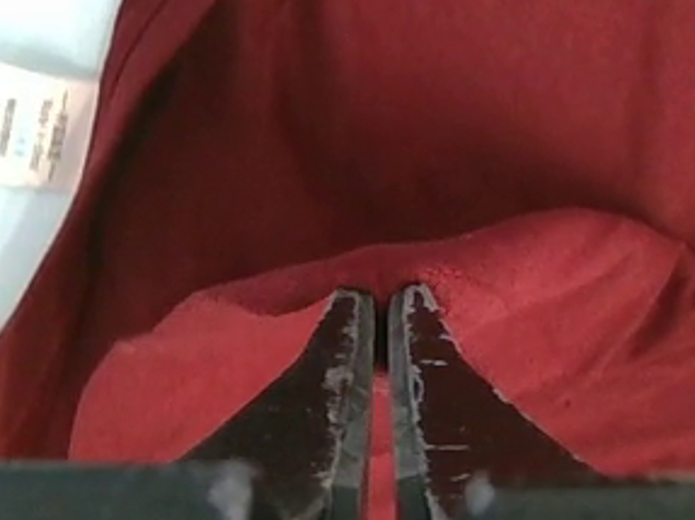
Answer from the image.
> What's the distance from my viewpoint to pixel (x=231, y=197)?
9.9 inches
> What's the camera depth reading for pixel (x=299, y=252)?
10.4 inches
> Is pixel (x=410, y=419) at a shallower depth than pixel (x=497, y=42)? Yes or no?
yes
> Pixel (x=173, y=267) to pixel (x=468, y=112), how far?
3.6 inches
> What's the distance to pixel (x=548, y=255) from the camera position?
10.2 inches
> So how far away from us is pixel (x=173, y=267) in this picture?
10.1 inches
> Tell me the distance from the camera to pixel (x=468, y=112).
10.2 inches
